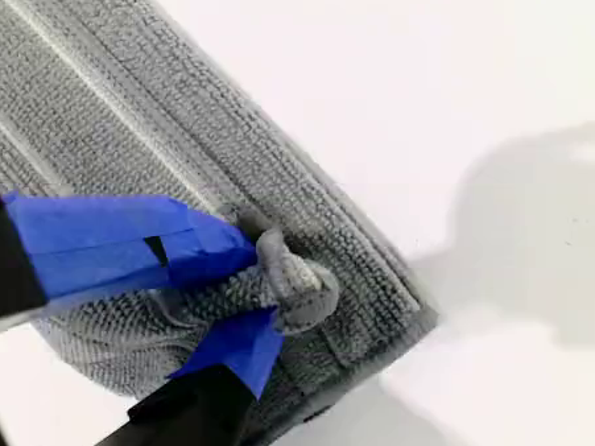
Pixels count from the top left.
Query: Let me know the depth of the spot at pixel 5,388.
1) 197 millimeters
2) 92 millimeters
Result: 1) 197 millimeters
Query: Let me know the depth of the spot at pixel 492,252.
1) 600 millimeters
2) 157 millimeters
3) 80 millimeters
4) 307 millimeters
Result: 2) 157 millimeters
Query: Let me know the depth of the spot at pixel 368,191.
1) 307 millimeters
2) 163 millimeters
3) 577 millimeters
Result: 2) 163 millimeters
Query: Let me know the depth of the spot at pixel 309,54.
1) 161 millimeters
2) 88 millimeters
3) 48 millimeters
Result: 1) 161 millimeters
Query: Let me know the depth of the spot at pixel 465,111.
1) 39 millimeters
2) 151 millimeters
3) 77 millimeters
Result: 2) 151 millimeters
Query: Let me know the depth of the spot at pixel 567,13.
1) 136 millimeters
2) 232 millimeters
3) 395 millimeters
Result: 1) 136 millimeters
